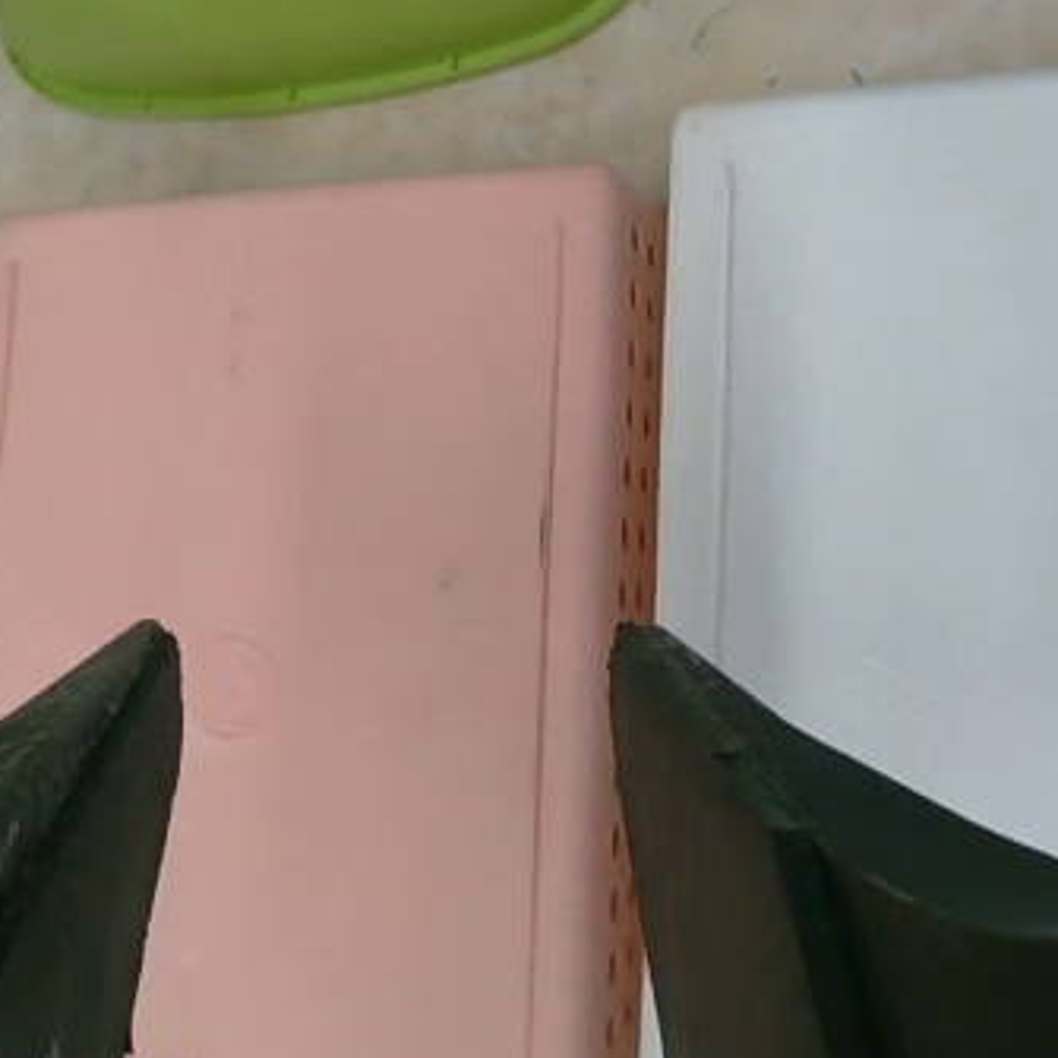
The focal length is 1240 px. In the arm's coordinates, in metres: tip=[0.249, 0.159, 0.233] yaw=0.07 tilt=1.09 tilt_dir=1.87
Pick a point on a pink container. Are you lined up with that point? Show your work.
Pink container: at (323, 427)
Going straight down, the gripper lands at: (657, 669)
Offset right in the image ≈ -0.083 m
Offset up in the image ≈ 0.061 m
Image right, in the arm's axes = (cos(yaw), sin(yaw)) = (cos(0.07), sin(0.07)) = (0.998, 0.070)
Image up, in the arm's axes = (-sin(yaw), cos(yaw)) = (-0.070, 0.998)
Move = offset right × image right + offset up × image up = -0.083 × (0.998, 0.070) + 0.061 × (-0.070, 0.998) = (-0.087, 0.055) m
Goal = tip + move = (0.249, 0.159) + (-0.087, 0.055) = (0.162, 0.214) m
Length of the move = √((-0.087)² + 0.055²) = 0.103 m
Lined up (within 0.02 m)? 0.103 ≥ 0.02, so no
